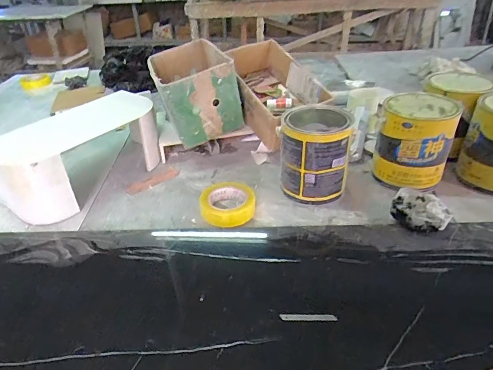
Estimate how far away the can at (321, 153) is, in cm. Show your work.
Edge pixels: (316, 104), (316, 203)
Physical span ≈ 21.5 cm
Span in the image = 203 − 104 = 99 px
Focal length ≈ 370 px
Depth = focal length × physical span / span in the image = 370 × 21.5 / 99 = 80.4 cm
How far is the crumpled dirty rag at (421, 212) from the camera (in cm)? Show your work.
Edge pixels: (390, 205), (452, 219)
Physical span ≈ 11.9 cm
Span in the image = √((452 − 390)² + (219 − 205)²) = 64 px
Depth = focal length × physical span / span in the image = 370 × 11.9 / 64 = 68.8 cm
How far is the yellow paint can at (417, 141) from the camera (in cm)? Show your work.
Edge pixels: (418, 91), (418, 189)
Physical span ≈ 21.1 cm
Span in the image = 189 − 91 = 98 px
Depth = focal length × physical span / span in the image = 370 × 21.1 / 98 = 79.7 cm
